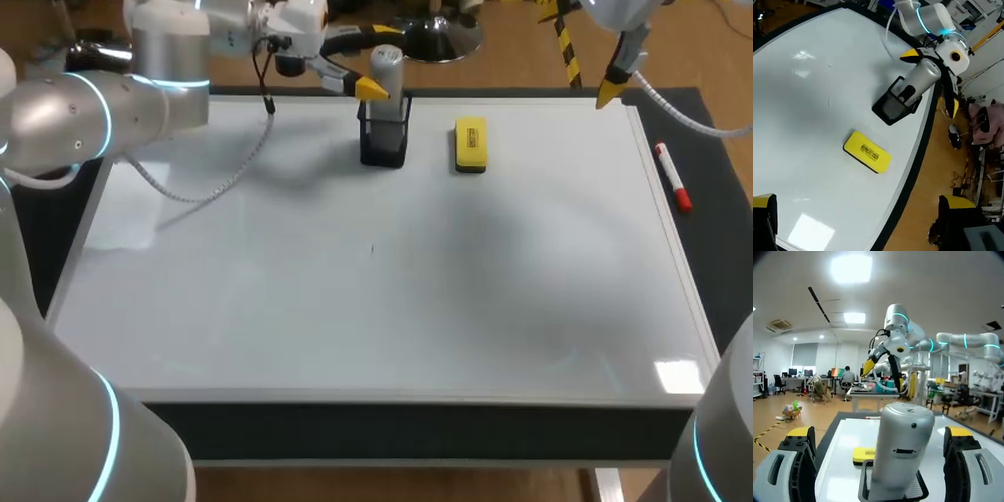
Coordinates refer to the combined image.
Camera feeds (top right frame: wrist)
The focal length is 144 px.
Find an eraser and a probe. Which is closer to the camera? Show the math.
Eraser: at (868, 151), depth ~ 31.3 cm
Probe: at (918, 84), depth ~ 26.1 cm
Depths: 26.1 < 31.3
Closer to the camera: probe
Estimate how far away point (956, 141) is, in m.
1.619
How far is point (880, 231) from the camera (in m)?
0.292
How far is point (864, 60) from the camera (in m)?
0.429
